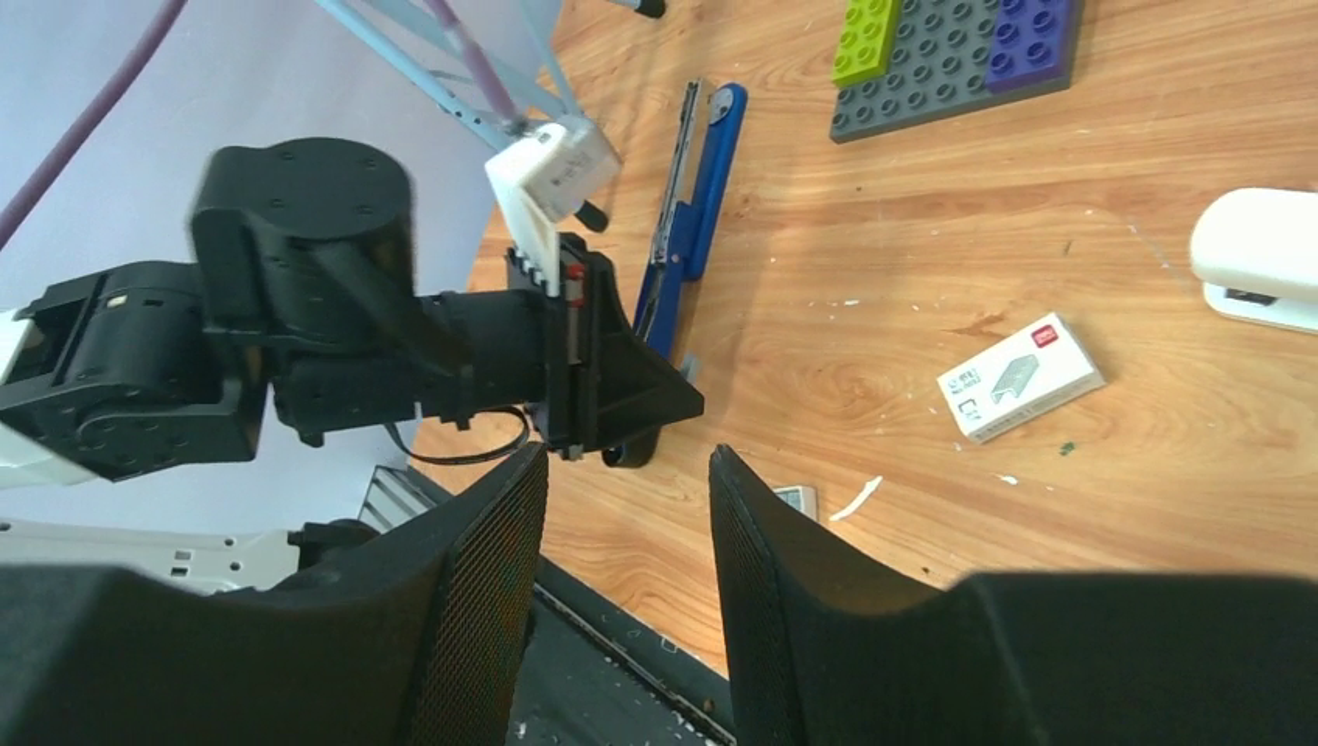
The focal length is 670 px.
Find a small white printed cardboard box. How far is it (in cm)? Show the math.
Position in the image: (1031, 372)
Edges: (1001, 342), (1038, 416)
Apparent span = √((1038 - 1001)² + (416 - 342)²) = 83 px
Physical span ≈ 3.3 cm
Distance = focal length · physical span / apparent span = 670 · 3.3 / 83 = 26.6 cm
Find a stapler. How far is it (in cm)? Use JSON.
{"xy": [1256, 232], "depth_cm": 19.8}
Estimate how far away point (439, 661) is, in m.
0.072
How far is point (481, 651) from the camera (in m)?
0.089
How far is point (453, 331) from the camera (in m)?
0.292
